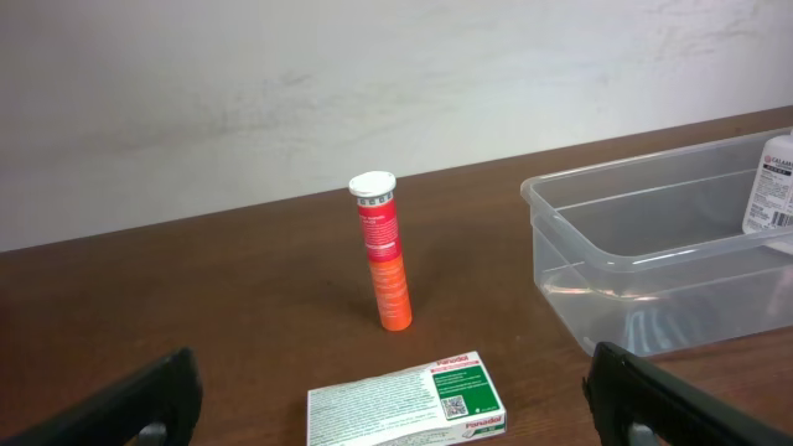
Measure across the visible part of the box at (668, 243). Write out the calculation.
True size ≈ 16.1 cm
Edge pixels: (651, 155), (688, 346)
Size in pixels = √((688 - 651)² + (346 - 155)²) = 195 px
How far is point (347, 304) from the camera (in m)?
0.39
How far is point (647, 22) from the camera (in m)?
0.59
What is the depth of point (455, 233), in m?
0.47
